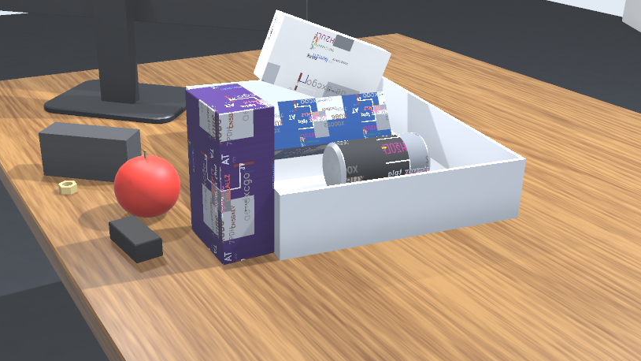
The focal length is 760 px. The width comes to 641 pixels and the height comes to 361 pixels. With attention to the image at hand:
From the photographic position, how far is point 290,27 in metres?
0.989

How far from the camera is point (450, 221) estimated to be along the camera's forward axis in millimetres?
863

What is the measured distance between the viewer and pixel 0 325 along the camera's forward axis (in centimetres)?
181.4

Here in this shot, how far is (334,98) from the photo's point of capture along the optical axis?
3.234 feet

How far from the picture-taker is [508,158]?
895 mm

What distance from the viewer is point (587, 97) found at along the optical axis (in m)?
1.363

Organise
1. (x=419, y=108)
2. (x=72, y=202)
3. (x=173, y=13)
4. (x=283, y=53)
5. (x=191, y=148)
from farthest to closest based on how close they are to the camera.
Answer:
(x=173, y=13)
(x=419, y=108)
(x=283, y=53)
(x=72, y=202)
(x=191, y=148)

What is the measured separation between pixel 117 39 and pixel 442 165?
544 mm

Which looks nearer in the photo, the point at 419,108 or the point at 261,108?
the point at 261,108

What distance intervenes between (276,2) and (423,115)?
0.281 metres

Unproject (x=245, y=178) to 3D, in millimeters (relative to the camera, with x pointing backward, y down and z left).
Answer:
(-755, -2, 75)

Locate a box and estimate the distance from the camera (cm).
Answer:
(318, 59), 102.1 cm

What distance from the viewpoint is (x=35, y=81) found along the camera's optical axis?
136.2 centimetres

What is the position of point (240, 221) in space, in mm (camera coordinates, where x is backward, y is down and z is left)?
(-770, 41, 81)

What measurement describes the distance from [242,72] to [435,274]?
0.788 meters

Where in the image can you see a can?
(375, 158)

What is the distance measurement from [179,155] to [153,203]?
219 millimetres

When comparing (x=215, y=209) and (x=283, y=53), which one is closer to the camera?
(x=215, y=209)

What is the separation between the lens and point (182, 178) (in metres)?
0.982

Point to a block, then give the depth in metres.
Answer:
(135, 239), 0.781 metres
